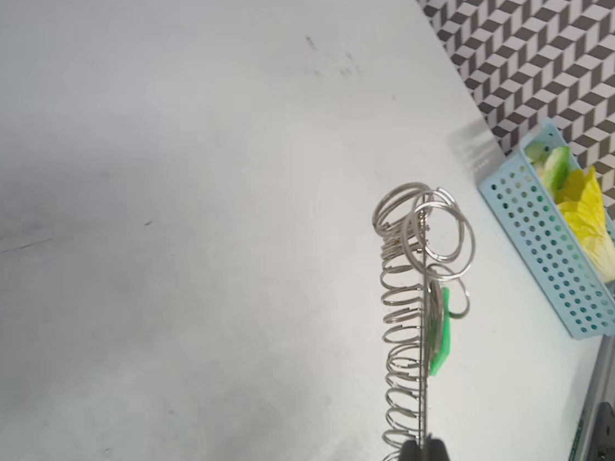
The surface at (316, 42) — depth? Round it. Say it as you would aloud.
forty-three centimetres
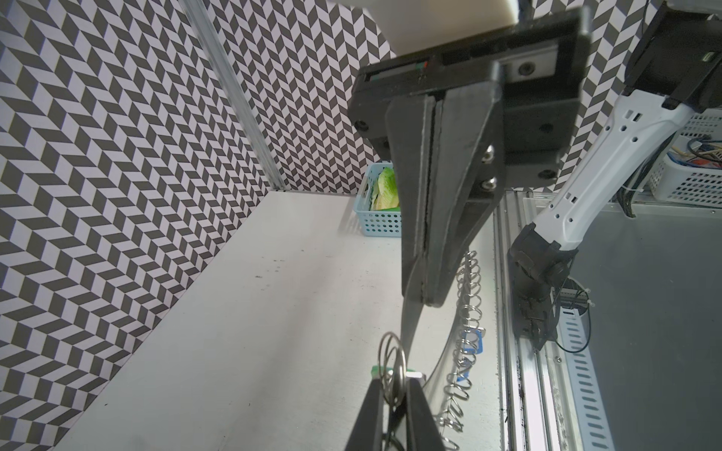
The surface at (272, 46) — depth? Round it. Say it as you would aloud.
fifty-seven centimetres
